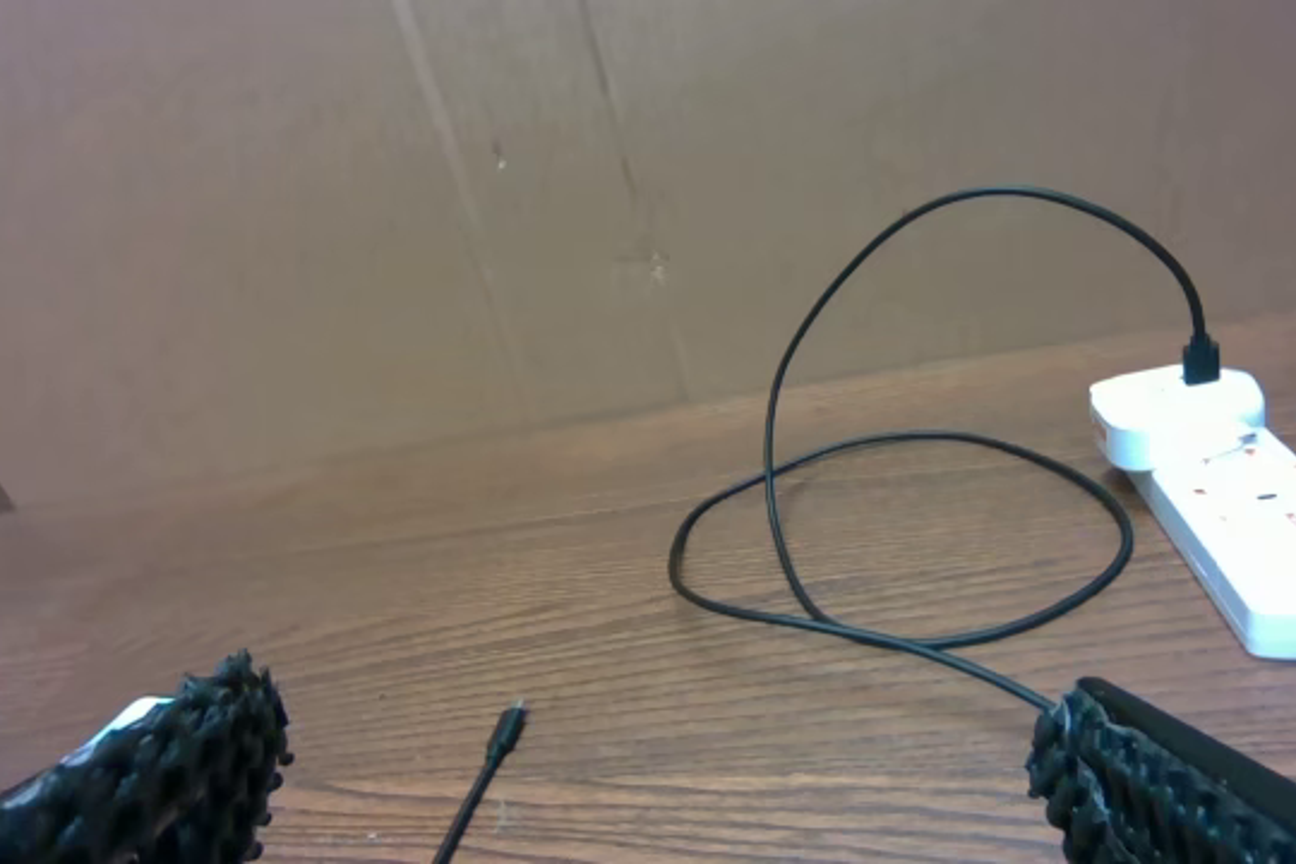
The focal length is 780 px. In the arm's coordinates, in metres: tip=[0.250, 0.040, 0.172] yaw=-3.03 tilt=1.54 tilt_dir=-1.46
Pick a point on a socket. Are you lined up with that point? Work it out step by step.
Socket: at (1266, 507)
Where the gripper would land if it went straight down: below the picture
Gap right in the picture ~ 0.216 m
Gap up in the picture ~ 0.212 m
Picture right, in the arm's axes = (cos(yaw), sin(yaw)) = (cos(-3.03), sin(-3.03)) = (-0.994, -0.111)
Picture up, in the arm's axes = (-sin(yaw), cos(yaw)) = (0.111, -0.994)
Move = gap right * picture right + gap up * picture up = 0.216 * (-0.994, -0.111) + 0.212 * (0.111, -0.994) = (-0.191, -0.235) m
Target = tip + move = (0.250, 0.040) + (-0.191, -0.235) = (0.059, -0.195) m
Length of the move = sqrt((-0.191)**2 + (-0.235)**2) = 0.303 m
Lined up (within 0.02 m)? 0.303 >= 0.02, so no
